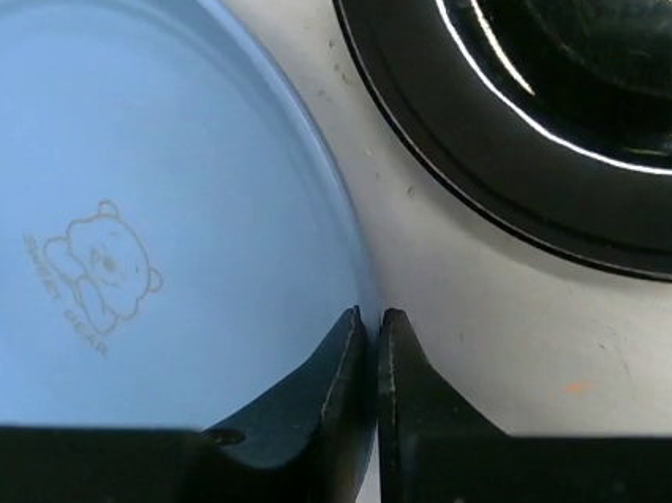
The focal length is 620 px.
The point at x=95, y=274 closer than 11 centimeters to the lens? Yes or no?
No
